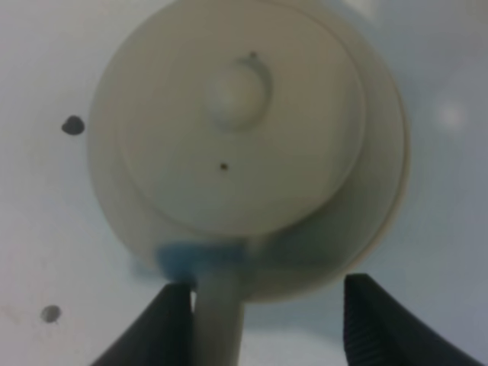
<question>With a tolerance of 30 mm, is the gripper pointed at the big saucer @ x=398, y=176? (Y/N)</question>
<answer>N</answer>
<question>remaining fingertip advance to the big saucer @ x=398, y=176? Tell me briefly.</question>
<answer>59 mm from the fingertips.</answer>
